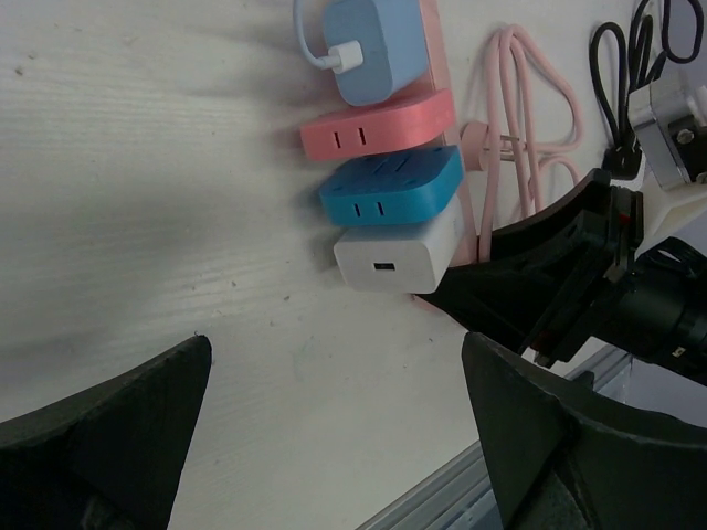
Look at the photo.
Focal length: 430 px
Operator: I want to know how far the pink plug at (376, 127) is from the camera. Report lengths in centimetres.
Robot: 18.5
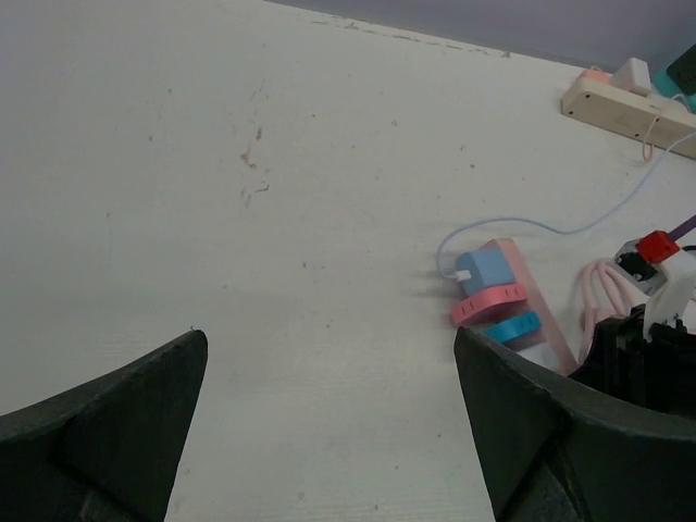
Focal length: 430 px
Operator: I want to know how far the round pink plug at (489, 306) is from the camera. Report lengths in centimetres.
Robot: 38.2
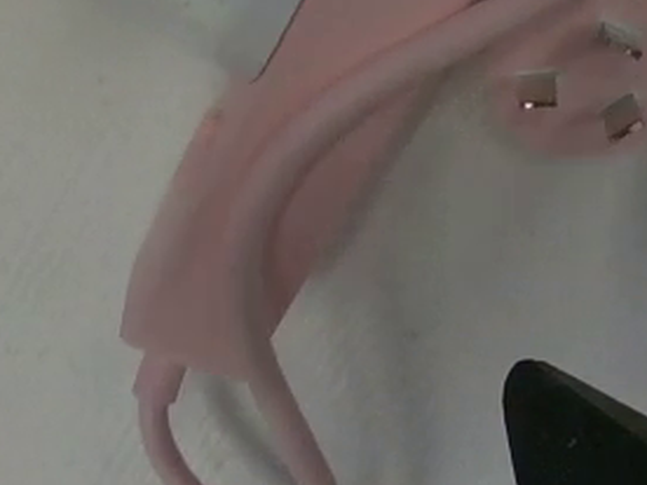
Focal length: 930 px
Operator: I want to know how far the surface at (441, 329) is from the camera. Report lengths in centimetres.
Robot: 21.6
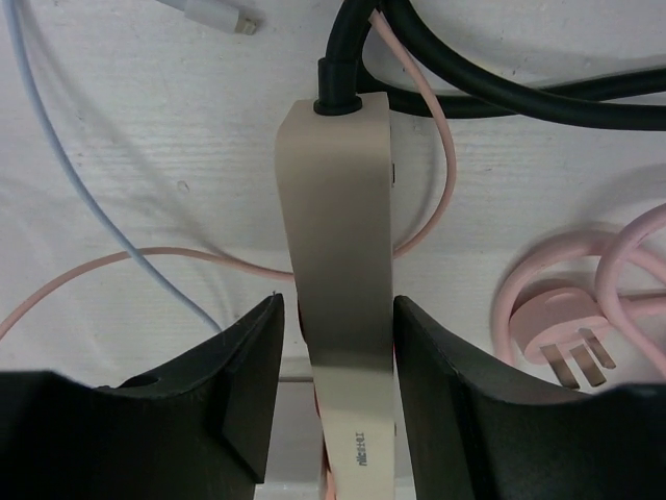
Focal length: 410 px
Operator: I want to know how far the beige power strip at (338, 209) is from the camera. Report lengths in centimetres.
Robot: 11.0
